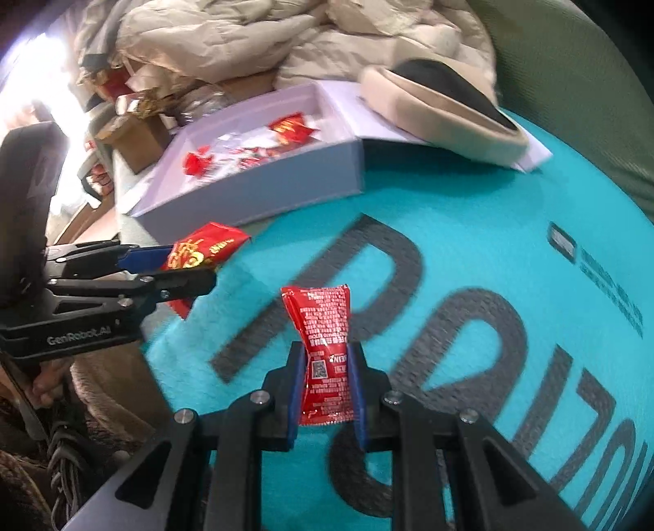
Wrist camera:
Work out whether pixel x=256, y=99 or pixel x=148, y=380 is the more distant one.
Pixel x=256, y=99
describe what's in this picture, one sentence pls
Two black grippers are handling small red packets over a teal fabric with large dark lettering, with an open box holding more red packets and a beige headband behind.
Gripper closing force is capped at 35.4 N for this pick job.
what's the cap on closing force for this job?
35.4 N
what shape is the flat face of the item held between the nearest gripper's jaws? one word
Rectangular
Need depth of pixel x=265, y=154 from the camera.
10.7 in
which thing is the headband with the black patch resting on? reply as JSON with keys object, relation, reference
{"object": "headband with black patch", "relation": "on", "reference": "box lid"}
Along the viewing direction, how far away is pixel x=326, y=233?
8.2 in
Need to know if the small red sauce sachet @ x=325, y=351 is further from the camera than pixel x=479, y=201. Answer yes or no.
No
